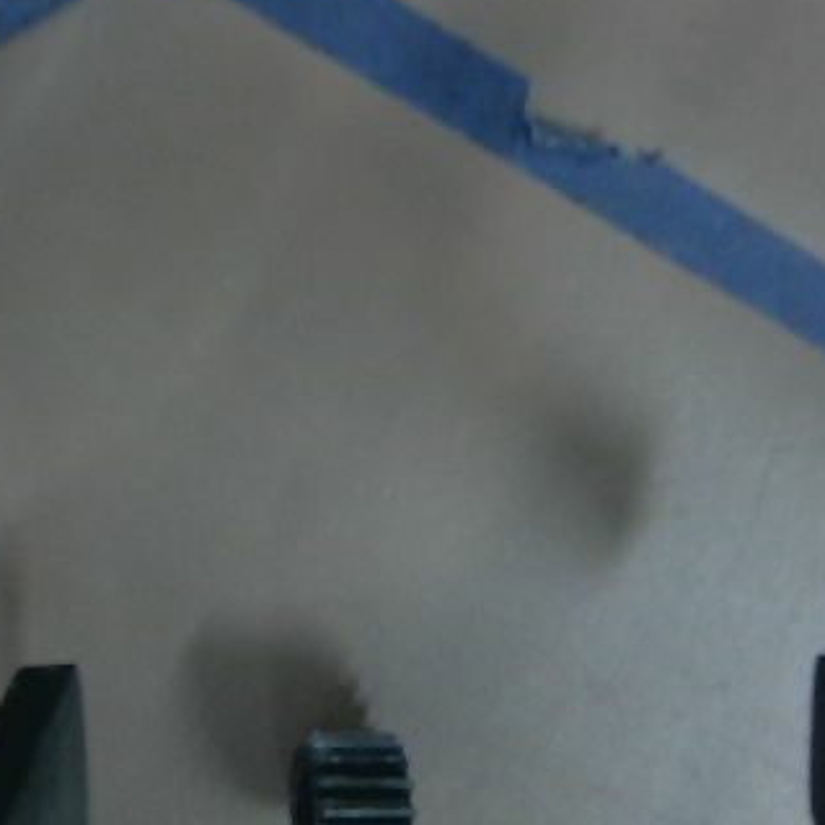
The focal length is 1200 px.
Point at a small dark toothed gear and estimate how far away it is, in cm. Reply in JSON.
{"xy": [353, 792], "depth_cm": 15.0}
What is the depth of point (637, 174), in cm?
15.1
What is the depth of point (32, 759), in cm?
12.4
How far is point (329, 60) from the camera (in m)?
0.142
